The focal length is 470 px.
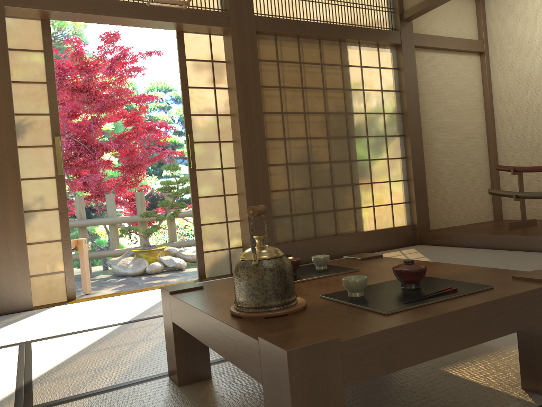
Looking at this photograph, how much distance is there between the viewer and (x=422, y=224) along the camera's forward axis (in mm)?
5231

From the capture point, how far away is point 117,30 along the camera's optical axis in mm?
10028

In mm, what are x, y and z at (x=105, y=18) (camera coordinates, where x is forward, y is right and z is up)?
(3800, -1339, 1493)

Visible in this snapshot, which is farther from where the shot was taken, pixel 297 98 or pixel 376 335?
pixel 297 98

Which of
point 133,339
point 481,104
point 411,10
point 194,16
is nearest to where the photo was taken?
point 133,339

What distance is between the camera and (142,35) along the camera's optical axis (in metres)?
10.2

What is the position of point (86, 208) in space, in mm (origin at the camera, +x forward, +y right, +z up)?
(9623, -3793, -103)

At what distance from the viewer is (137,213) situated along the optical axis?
6579mm

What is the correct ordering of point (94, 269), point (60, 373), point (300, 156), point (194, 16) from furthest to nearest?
point (94, 269) > point (300, 156) > point (194, 16) > point (60, 373)

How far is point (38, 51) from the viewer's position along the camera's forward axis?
3.69 metres

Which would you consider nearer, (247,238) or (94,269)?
(247,238)

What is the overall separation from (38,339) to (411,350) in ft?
7.28

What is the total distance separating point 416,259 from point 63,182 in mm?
3047

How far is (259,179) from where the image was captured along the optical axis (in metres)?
4.32

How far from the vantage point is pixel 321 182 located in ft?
15.6

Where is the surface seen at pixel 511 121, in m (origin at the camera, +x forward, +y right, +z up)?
(5.65, 2.89, 0.99)

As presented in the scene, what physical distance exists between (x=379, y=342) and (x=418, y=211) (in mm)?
4409

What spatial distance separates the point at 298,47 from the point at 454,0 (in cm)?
239

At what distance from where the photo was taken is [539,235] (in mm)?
4027

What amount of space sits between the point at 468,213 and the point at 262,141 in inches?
114

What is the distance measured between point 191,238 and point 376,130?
20.9 feet

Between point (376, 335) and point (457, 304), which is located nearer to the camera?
point (376, 335)

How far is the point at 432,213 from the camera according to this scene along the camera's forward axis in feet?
17.8
